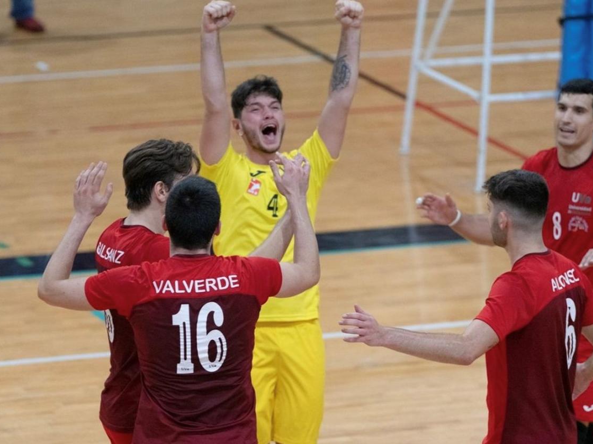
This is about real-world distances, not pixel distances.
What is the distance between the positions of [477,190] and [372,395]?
7.10 meters

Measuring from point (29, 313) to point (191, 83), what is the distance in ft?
38.1

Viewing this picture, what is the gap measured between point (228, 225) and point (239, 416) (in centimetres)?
275

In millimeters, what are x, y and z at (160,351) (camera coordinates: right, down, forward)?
(-462, 441, 7558)

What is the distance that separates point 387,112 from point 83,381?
11.8 meters

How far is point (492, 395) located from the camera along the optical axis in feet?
26.6

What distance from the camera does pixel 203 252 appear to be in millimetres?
7644

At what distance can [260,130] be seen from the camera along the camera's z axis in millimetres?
10445

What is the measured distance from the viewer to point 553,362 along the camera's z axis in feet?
25.8

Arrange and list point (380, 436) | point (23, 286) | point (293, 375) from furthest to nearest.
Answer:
point (23, 286), point (380, 436), point (293, 375)

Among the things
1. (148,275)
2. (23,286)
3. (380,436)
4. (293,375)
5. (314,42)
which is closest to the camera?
(148,275)

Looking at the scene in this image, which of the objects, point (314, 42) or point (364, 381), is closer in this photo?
point (364, 381)

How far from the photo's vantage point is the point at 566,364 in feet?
26.2

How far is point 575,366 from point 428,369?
5611 mm

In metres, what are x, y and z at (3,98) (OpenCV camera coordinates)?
(-3.37, -1.43, 25.70)

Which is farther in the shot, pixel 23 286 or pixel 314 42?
pixel 314 42

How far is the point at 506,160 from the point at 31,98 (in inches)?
265

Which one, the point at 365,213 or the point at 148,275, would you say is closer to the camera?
the point at 148,275

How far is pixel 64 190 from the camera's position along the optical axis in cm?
2016

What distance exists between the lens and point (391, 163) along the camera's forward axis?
21656 millimetres

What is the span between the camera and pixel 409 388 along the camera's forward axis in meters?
13.3

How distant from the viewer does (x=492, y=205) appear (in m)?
8.23

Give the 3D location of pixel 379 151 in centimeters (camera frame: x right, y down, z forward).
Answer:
(83, -70, 2238)
